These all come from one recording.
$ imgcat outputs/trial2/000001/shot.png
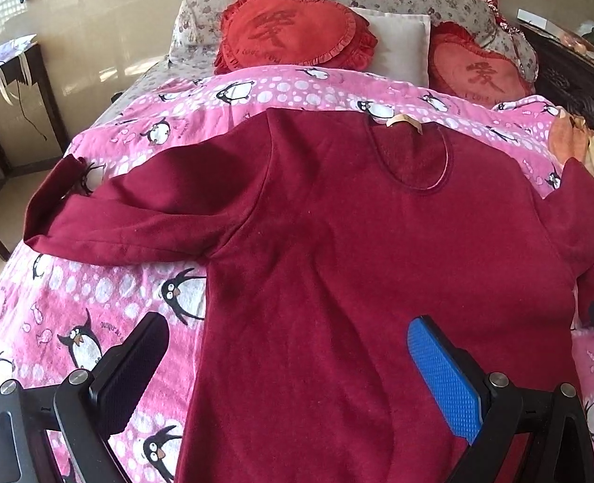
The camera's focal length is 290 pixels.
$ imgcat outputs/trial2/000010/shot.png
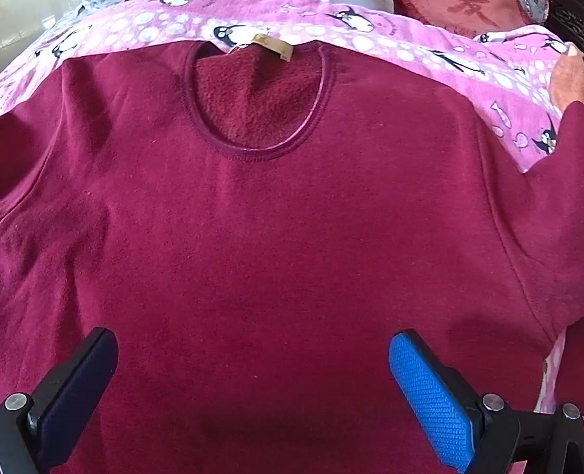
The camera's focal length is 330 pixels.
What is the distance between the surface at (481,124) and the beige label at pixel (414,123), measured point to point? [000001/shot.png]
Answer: It comes to 142 mm.
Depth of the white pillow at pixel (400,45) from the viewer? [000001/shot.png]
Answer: It's roughly 629 mm from the lens.
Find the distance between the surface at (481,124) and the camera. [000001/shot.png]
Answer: 337 mm.
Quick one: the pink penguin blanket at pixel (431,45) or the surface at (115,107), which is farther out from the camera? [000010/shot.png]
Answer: Probably the pink penguin blanket at pixel (431,45).
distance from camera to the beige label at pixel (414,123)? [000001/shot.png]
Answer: Roughly 300 mm from the viewpoint.
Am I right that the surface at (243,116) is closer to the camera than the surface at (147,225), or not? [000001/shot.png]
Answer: No
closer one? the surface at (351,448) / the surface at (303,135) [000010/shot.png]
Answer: The surface at (351,448) is the nearer one.
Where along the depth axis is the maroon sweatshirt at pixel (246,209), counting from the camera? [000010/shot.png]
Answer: Somewhere near 183 mm.
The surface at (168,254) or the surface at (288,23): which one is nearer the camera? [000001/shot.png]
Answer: Going with the surface at (168,254).
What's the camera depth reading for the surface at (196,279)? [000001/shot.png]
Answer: The depth is 243 mm.
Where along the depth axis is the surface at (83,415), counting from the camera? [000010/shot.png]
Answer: I'd estimate 69 mm.
